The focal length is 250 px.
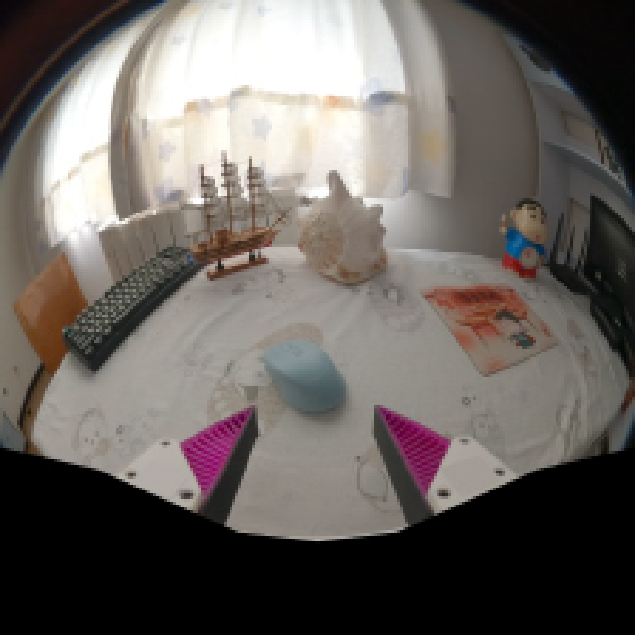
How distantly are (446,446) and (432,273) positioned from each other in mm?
448

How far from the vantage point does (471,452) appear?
3.21 inches

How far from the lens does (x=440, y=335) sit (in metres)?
0.324

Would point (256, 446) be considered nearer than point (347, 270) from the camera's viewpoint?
Yes

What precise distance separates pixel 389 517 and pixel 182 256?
55.4 centimetres

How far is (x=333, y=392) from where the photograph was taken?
9.16 inches

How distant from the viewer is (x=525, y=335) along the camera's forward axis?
314mm

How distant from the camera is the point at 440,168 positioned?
56.3 cm

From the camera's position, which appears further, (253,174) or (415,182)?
(415,182)

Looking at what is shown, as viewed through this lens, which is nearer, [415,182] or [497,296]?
[497,296]

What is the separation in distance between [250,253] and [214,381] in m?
0.305

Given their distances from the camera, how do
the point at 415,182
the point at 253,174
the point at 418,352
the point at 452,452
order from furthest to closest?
the point at 415,182 → the point at 253,174 → the point at 418,352 → the point at 452,452

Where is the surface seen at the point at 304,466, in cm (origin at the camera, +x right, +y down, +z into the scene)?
(-1.1, 13.2, 18.9)

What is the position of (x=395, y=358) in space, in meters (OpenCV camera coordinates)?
(0.096, 0.052, 0.294)

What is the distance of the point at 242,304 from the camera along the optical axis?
0.381 metres

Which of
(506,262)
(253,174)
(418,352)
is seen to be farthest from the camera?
(506,262)

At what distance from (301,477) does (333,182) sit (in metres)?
0.445

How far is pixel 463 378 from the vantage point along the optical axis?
262 mm

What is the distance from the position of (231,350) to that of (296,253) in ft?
0.995

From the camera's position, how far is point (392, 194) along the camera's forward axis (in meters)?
0.573

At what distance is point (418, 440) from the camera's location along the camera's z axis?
0.105 metres

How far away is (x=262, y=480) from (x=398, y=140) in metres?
0.714

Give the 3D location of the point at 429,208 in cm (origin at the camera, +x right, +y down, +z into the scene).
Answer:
(36.1, -35.0, 68.9)
